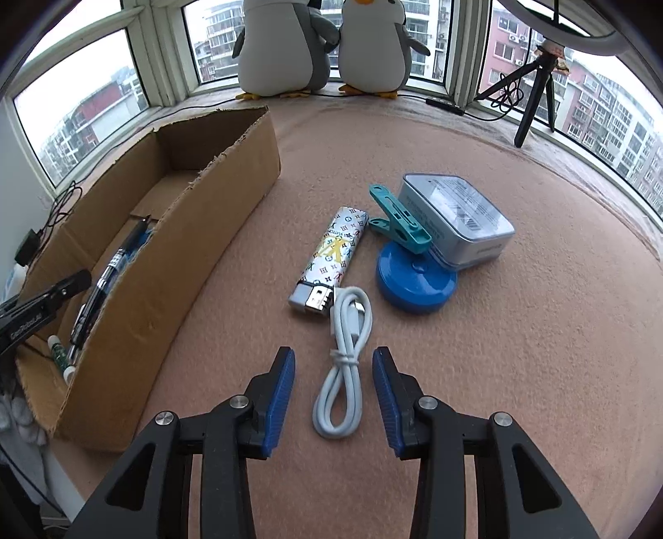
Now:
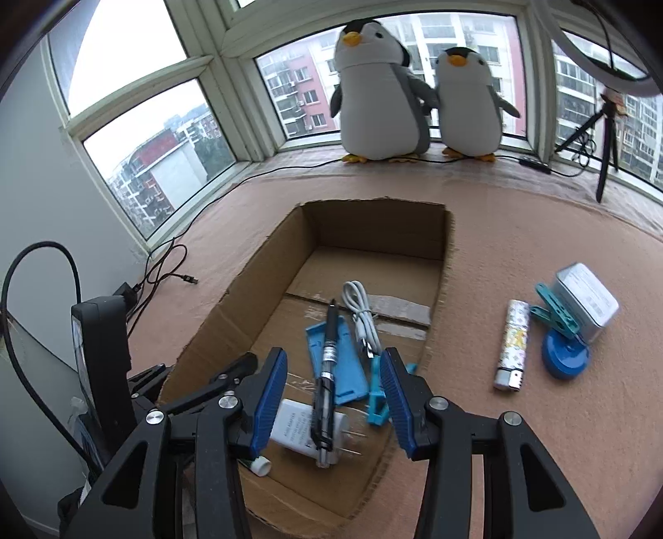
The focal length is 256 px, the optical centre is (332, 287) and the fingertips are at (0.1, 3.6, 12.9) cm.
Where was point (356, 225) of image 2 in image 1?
[196, 144]
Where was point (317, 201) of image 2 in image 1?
[168, 125]
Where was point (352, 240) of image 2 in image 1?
[195, 160]
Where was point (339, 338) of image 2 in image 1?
[135, 248]
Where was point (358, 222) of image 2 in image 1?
[197, 140]
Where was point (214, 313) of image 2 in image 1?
[59, 232]
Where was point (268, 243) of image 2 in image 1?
[115, 166]
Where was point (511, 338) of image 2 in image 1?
[325, 247]
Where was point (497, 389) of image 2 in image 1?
[295, 310]
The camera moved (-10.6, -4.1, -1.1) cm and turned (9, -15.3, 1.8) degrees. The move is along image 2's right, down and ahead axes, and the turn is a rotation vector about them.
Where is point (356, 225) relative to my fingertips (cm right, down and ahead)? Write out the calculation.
Same point in image 1: (196, 144)
Lens distortion: too large to triangulate
Estimated depth ≈ 26.5 cm
Right of the camera = (x − centre x) × depth ÷ focal length = (356 − 332) × 26.5 ÷ 256 = 2.5 cm
Down from the camera = (y − centre y) × depth ÷ focal length = (225 − 287) × 26.5 ÷ 256 = -6.4 cm
From the fingertips = (right, down, depth) − fingertips = (2.5, -6.4, 26.5) − (0.1, 3.6, 12.9) = (2.4, -10.0, 13.6) cm
Between the fingers? no
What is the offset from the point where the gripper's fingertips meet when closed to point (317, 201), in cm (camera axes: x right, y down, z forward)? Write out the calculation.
Same point in image 1: (168, 125)
Lens distortion: too large to triangulate
Estimated depth ≈ 26.6 cm
Right of the camera ≈ -1.7 cm
Down from the camera ≈ -9.3 cm
From the fingertips = (right, down, depth) − fingertips = (-1.7, -9.3, 26.6) − (0.1, 3.6, 12.9) = (-1.8, -12.9, 13.7) cm
Between the fingers? no
